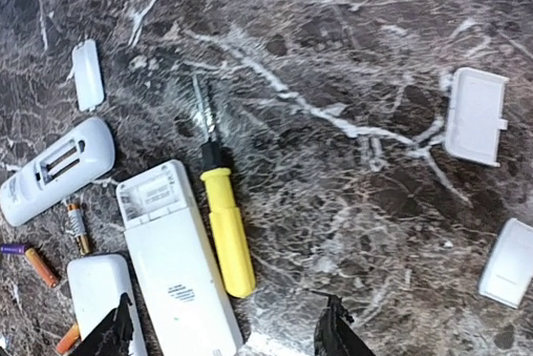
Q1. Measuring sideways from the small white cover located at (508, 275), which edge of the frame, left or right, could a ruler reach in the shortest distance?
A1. Right

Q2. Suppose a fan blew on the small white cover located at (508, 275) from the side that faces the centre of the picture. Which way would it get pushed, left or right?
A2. Right

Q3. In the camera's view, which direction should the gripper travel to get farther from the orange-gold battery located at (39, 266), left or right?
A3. Right

